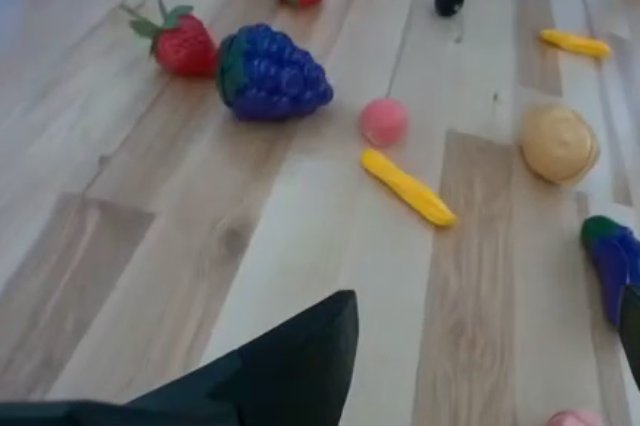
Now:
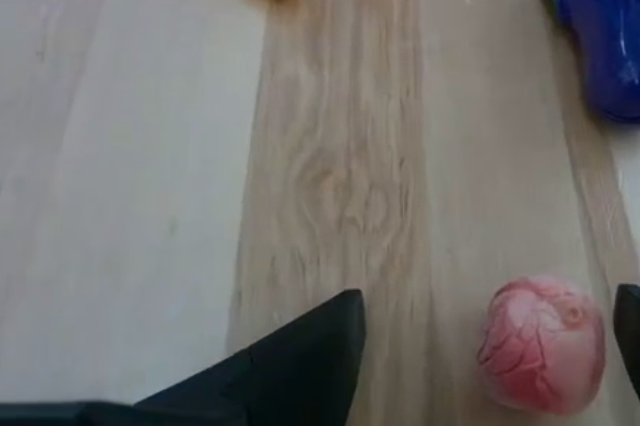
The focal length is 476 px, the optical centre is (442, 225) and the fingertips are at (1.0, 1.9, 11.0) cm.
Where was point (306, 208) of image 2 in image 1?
[452, 350]
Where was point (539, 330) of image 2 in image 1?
out of view
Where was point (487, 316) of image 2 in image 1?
out of view
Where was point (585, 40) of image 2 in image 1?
[607, 278]
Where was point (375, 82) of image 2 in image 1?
[489, 282]
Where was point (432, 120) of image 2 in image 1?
[519, 310]
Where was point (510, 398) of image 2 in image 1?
out of view
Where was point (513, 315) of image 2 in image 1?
out of view
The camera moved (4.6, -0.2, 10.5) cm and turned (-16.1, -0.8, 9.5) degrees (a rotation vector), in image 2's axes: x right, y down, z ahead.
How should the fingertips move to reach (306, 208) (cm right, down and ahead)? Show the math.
In image 1: (452, 350)
Lens distortion: small
With the camera's turn undone = (452, 350) rotated by (16.1, 0.8, -9.5) degrees = (467, 210)
Parallax in x = 467 − 306 = 161 px
Pixels from centre = 467 − 442 = 25 px
Depth = (focal length × move right − pixels from centre × move ahead) ÷ parallax = (476 × 4.6 − 25 × 10.5) ÷ 161 = (2189.6 − 262.5) ÷ 161 = 1927.1 ÷ 161 = 12.0 cm
Right of the camera = (x − centre x) × depth ÷ focal length = (306 − 442) × 12.0 ÷ 476 = -3.4 cm
Down from the camera = (y − centre y) × depth ÷ focal length = (208 − 225) × 12.0 ÷ 476 = -0.4 cm
Offset = (right, down, depth) − fingertips = (-3.4, -0.4, 12.0) − (1.0, 1.9, 11.0) = (-4.4, -2.3, 1.0) cm
Would closing now pinch that exact spot? no
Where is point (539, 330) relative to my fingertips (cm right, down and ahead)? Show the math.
In image 1: out of view, so can't triangulate
Depth ≈ 9.9 cm
Right of the camera = (x − centre x) × depth ÷ focal length = (539 − 442) × 9.9 ÷ 476 = 2.0 cm
Down from the camera = (y − centre y) × depth ÷ focal length = (330 − 225) × 9.9 ÷ 476 = 2.2 cm
Offset = (right, down, depth) − fingertips = (2.0, 2.2, 9.9) − (1.0, 1.9, 11.0) = (1.0, 0.3, -1.1) cm
Would closing now pinch that exact spot? yes
